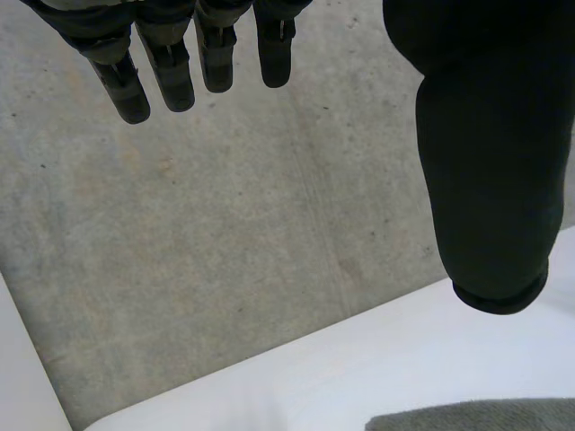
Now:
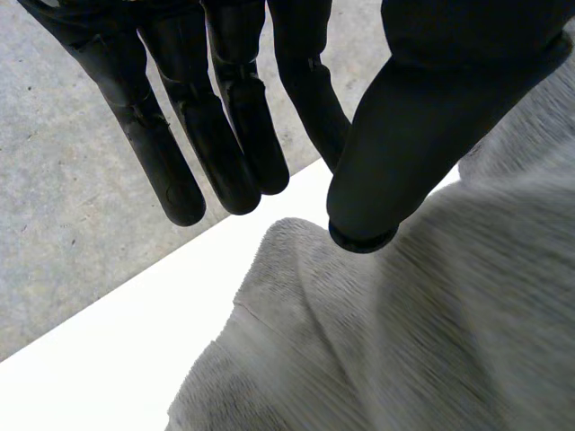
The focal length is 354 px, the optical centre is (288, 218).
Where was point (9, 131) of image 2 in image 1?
[220, 223]
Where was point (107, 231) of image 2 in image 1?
[265, 306]
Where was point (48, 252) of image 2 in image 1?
[221, 314]
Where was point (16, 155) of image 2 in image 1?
[220, 240]
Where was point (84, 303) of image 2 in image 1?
[235, 359]
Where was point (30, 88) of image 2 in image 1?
[240, 193]
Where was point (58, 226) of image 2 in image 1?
[233, 296]
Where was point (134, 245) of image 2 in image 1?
[281, 321]
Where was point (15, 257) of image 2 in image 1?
[201, 313]
